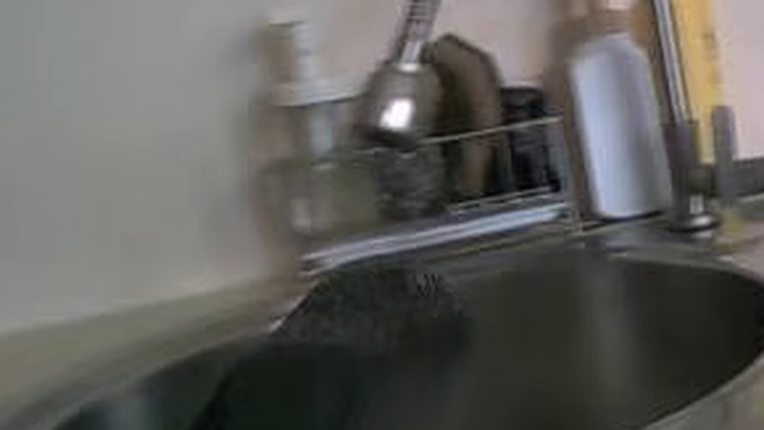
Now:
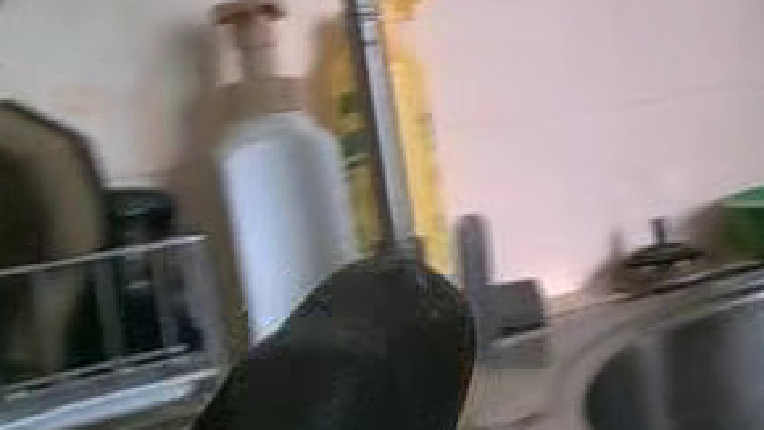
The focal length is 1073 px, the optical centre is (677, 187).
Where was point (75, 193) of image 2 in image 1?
[485, 91]
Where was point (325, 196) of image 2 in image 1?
[637, 92]
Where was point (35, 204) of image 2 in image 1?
[464, 97]
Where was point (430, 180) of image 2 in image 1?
[711, 81]
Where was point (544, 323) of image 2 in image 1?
out of view
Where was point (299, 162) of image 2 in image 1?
[619, 69]
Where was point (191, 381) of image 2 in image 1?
[554, 209]
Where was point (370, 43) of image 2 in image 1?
out of view
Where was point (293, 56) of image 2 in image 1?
out of view
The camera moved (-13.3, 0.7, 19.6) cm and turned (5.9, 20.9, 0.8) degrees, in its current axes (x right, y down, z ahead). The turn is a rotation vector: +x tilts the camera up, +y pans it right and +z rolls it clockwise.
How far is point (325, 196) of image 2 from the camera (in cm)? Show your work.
Match in image 1: (637, 92)
Lens distortion: small
With the camera's turn undone = (637, 92) rotated by (-5.9, -20.9, -0.8) degrees = (221, 204)
Shift in x = 221 - 325 = -104 px
Pixels from centre = 221 - 677 = -456 px
Depth = (focal length · move right - pixels from centre · move ahead) / shift = (1073 · (-13.3) - (-456) · 19.6) / (-104) = (-14270.9 - (-8937.6)) / (-104) = -5333.3 / (-104) = 51.3 cm
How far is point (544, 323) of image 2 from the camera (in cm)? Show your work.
Match in image 1: out of view, so can't triangulate
Depth by eye ≈ 60.9 cm
